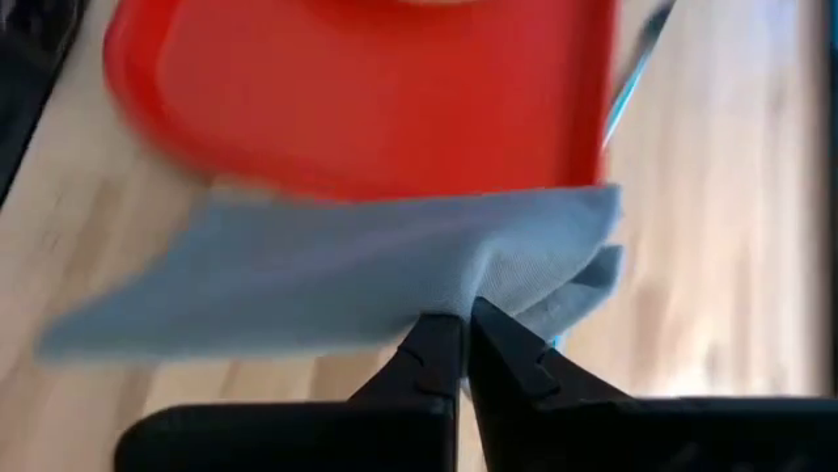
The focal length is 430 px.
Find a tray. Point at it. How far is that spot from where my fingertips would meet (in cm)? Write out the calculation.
Where the fingertips would meet: at (466, 310), depth ≈ 10.9 cm
Tray: at (356, 100), depth ≈ 30.9 cm
Ahead = object depth - fingertip depth = 30.9 - 10.9 = 20.0 cm
Right of the fingertips ≈ -6.0 cm
Down from the fingertips ≈ -11.8 cm
Straight-line distance = sqrt(ahead^2 + right^2 + down^2) = sqrt(20.0^2 + (-6.0)^2 + (-11.8)^2) = 24.0 cm
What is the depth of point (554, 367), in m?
0.068
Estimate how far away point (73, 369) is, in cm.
22.5
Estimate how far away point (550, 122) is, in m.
0.375
